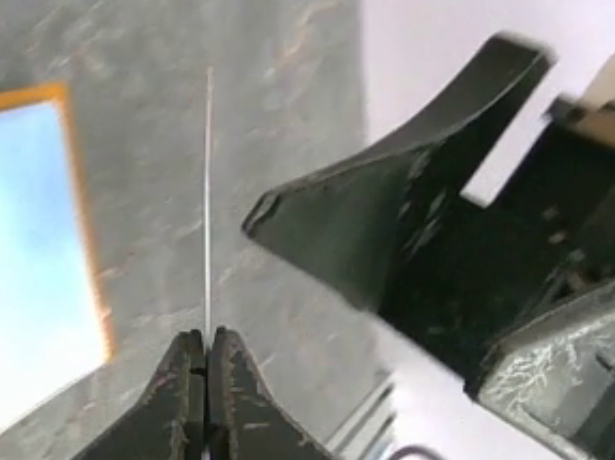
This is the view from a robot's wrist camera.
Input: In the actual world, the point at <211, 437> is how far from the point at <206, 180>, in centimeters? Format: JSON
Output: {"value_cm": 34.8}
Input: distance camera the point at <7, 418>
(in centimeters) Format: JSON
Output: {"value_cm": 25.5}
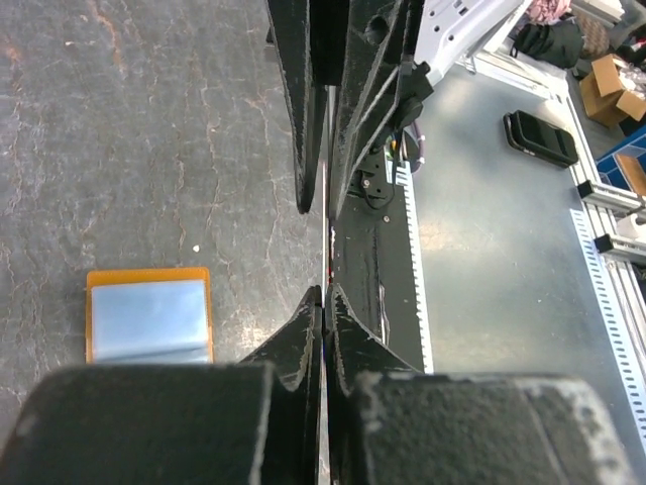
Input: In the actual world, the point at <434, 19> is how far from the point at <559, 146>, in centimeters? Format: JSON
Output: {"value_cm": 45.3}
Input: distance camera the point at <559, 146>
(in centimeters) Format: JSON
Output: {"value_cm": 73.9}
